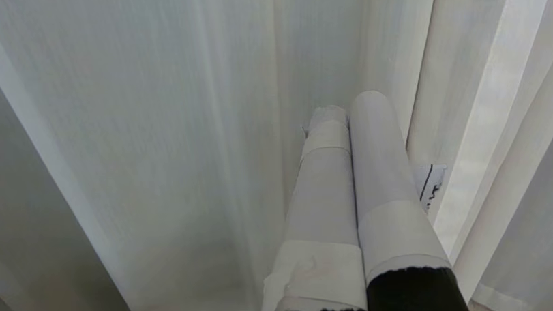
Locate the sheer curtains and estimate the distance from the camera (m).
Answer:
(133, 103), 0.492 m

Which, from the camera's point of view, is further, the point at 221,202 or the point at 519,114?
the point at 221,202

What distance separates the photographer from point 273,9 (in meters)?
0.418

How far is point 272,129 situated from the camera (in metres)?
0.518

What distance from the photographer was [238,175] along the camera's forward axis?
0.571 metres

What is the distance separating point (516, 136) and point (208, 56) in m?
0.320

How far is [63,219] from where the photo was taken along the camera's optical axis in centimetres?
64.9

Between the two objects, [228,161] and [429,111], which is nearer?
[429,111]

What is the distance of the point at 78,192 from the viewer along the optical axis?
531mm

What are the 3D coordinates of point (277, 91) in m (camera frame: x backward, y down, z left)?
(-0.484, -0.070, -0.002)

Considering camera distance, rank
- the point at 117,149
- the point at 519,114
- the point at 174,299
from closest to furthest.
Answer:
the point at 519,114
the point at 117,149
the point at 174,299

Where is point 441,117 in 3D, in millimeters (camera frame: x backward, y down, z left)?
(-392, -35, -152)

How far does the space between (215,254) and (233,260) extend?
0.153 ft

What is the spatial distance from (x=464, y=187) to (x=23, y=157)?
0.513 metres

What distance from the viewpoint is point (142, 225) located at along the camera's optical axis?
629mm

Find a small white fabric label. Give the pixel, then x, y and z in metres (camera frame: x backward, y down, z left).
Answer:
(430, 184), at (-0.453, 0.031, -0.163)

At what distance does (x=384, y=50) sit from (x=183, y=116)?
255mm

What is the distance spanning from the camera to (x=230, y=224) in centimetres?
69.0

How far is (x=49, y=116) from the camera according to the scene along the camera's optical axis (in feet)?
1.498
